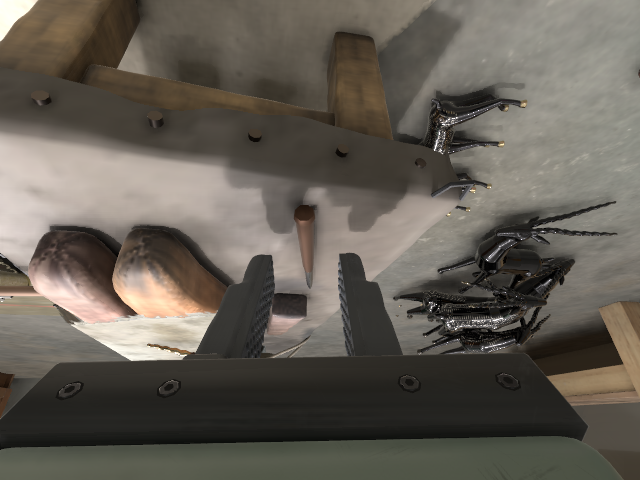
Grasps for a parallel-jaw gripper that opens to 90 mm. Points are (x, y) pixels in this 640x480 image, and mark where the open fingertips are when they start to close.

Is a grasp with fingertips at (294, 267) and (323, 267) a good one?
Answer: Yes

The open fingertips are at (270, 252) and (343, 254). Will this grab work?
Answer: Yes

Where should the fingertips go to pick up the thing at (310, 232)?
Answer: [[283, 254], [331, 253]]

